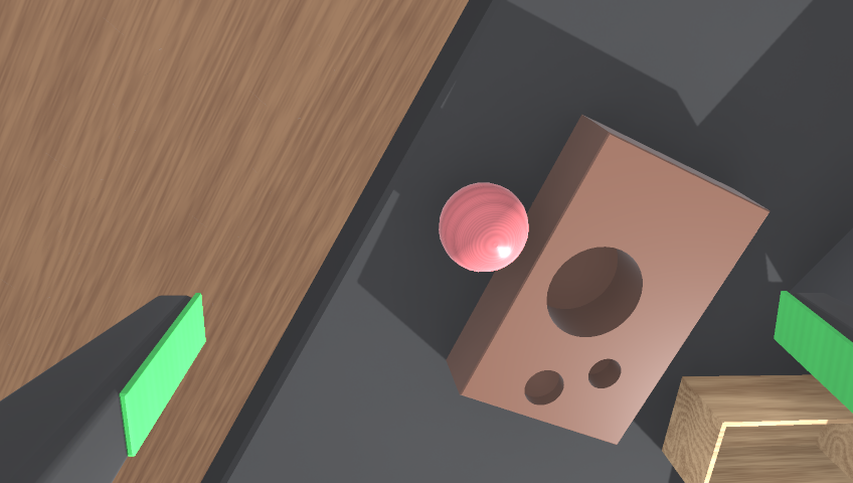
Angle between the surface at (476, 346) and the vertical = 0 deg
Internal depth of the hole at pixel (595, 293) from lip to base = 22 millimeters
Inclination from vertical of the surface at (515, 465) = 90 deg
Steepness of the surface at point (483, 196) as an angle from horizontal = 67 deg
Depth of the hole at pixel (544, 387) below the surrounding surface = 5 millimeters
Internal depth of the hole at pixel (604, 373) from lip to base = 10 millimeters
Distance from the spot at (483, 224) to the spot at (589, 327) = 68 millimeters
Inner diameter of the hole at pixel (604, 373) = 13 millimeters
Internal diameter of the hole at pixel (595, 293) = 36 millimeters
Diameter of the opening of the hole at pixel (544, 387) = 15 millimeters
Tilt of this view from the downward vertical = 26 deg
